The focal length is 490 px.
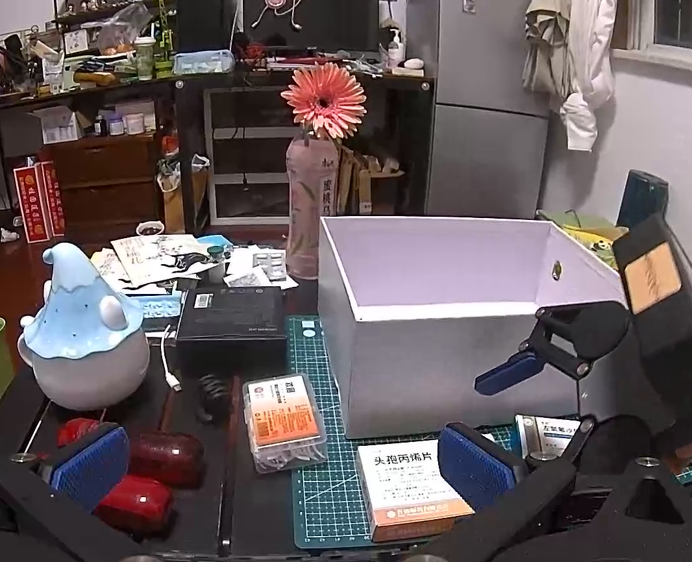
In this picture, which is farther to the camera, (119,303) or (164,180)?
(164,180)

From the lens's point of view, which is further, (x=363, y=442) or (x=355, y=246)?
(x=355, y=246)

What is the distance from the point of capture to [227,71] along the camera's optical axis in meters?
1.56

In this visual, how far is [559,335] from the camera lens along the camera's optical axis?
29.2 centimetres

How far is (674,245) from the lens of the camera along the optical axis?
6.68 inches

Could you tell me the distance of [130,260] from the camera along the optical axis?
0.54 meters

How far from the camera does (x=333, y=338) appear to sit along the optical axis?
16.57 inches

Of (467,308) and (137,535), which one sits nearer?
(137,535)

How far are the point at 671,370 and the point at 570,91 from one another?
1.67 m

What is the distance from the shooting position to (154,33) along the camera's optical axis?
5.509 ft

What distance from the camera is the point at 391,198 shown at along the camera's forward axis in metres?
2.09

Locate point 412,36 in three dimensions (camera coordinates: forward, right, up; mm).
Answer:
(1888, 312, 1054)

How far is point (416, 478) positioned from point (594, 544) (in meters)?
0.27

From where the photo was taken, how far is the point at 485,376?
323mm

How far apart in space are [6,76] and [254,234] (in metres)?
1.43

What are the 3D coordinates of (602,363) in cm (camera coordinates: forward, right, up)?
(24.1, 14.6, -4.3)

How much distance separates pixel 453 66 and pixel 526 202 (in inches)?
25.13

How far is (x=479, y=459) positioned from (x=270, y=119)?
2070 mm

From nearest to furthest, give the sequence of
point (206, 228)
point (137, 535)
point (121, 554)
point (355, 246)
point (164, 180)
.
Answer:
1. point (121, 554)
2. point (137, 535)
3. point (355, 246)
4. point (164, 180)
5. point (206, 228)

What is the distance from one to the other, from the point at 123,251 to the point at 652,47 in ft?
5.83

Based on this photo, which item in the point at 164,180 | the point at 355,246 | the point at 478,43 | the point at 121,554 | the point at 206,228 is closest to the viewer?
the point at 121,554

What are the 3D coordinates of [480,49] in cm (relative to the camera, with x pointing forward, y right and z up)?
(160.9, 51.8, 86.1)

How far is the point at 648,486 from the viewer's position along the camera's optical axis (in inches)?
3.20
